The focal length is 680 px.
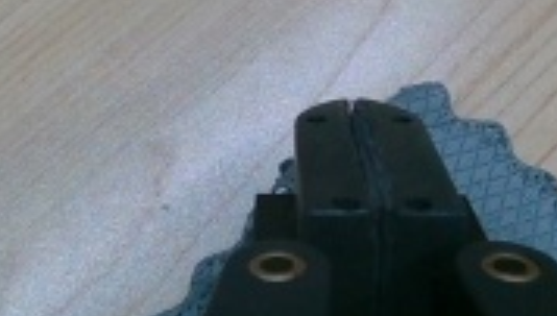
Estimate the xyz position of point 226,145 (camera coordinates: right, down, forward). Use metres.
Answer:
(-0.010, -0.002, 0.129)

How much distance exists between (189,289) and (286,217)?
1.21 inches

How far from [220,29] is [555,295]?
89 mm

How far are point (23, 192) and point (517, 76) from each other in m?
0.10

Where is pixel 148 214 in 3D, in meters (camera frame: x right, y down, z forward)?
(-0.023, 0.010, 0.124)

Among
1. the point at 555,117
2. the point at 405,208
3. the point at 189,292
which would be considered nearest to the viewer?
the point at 405,208

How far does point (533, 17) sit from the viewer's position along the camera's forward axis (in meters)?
0.14

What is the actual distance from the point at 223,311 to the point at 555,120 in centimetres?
9.0

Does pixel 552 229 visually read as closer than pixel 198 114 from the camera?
Yes

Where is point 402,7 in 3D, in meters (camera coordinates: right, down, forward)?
(0.026, -0.031, 0.140)

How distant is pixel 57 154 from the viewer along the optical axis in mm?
128

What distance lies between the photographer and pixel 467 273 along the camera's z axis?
2.88 inches

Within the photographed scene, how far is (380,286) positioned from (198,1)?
3.18 inches

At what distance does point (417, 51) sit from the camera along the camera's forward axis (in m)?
0.14

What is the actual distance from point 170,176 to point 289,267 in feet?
0.18

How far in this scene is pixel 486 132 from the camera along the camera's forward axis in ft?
0.38

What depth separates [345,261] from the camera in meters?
0.08

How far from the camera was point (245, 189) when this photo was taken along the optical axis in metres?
0.12

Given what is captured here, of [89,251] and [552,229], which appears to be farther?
[89,251]

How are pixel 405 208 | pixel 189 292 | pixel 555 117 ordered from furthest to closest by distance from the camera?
pixel 555 117 → pixel 189 292 → pixel 405 208

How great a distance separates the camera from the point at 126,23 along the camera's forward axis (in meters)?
0.14

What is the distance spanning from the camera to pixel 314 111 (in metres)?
0.12

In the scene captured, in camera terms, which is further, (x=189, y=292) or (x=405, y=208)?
(x=189, y=292)
